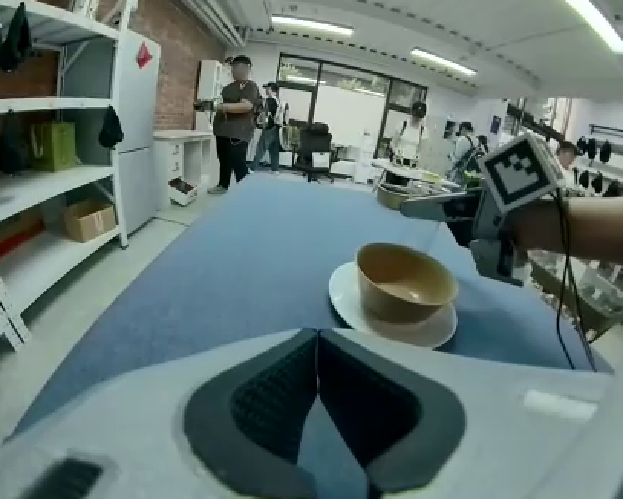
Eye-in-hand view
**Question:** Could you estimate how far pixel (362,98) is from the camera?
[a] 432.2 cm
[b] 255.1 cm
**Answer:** [a] 432.2 cm

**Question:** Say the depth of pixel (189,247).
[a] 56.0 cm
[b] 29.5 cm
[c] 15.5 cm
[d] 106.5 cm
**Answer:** [b] 29.5 cm

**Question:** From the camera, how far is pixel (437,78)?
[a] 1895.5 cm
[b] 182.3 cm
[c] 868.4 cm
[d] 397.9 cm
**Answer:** [d] 397.9 cm

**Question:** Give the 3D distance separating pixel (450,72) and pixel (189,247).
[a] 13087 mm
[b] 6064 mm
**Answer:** [b] 6064 mm

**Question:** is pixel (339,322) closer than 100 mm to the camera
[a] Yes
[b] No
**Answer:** [b] No

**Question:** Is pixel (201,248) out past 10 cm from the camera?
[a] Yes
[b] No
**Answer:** [a] Yes

